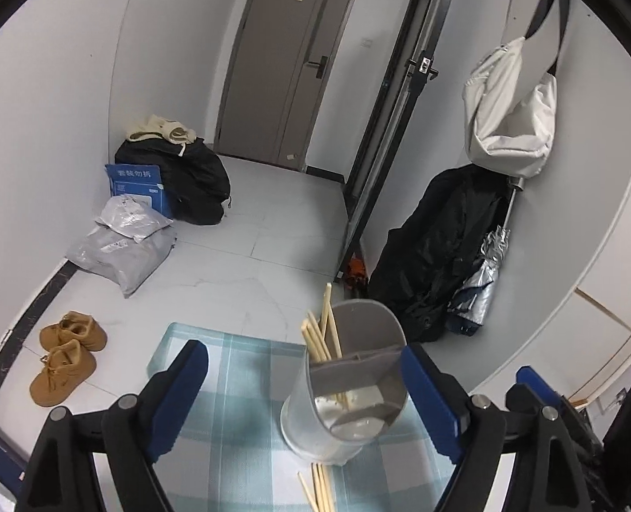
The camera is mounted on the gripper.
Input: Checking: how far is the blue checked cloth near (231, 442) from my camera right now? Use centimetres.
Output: 25.2 centimeters.
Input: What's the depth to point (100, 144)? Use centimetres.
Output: 80.9 centimeters.
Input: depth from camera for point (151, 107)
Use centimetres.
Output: 113.4 centimeters.
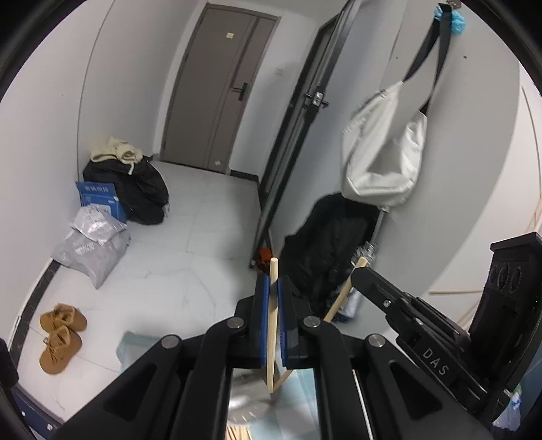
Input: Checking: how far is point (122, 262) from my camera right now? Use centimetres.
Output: 91.4 centimeters.
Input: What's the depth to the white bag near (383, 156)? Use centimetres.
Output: 41.4 centimeters.
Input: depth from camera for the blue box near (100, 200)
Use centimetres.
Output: 88.2 centimeters.
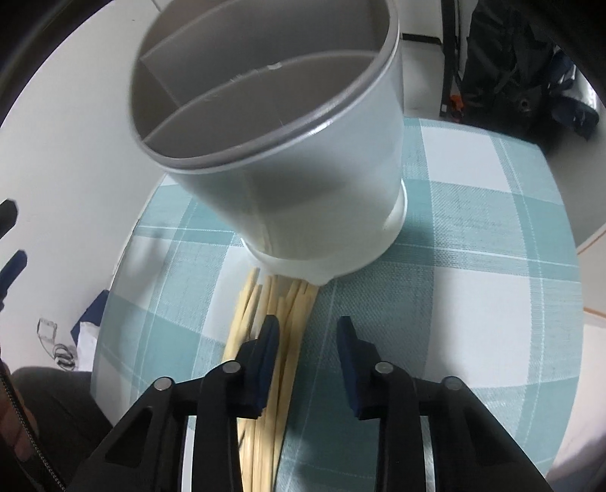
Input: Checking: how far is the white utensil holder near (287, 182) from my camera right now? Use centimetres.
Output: 6.1 centimeters.
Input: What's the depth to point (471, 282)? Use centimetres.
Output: 11.1 centimeters.
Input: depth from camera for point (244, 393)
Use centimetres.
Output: 7.0 centimeters.
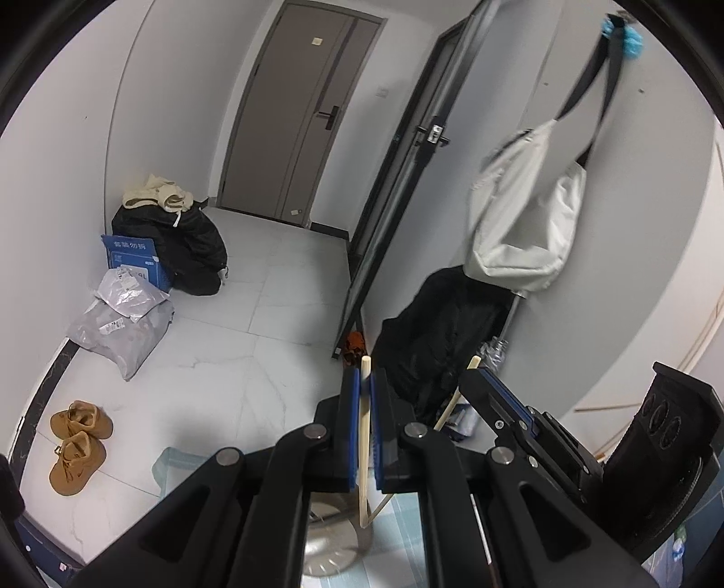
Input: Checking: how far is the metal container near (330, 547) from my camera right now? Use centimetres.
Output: 23.9 centimeters.
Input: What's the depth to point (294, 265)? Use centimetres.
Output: 179.4 centimeters.
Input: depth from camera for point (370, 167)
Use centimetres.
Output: 210.7 centimeters.
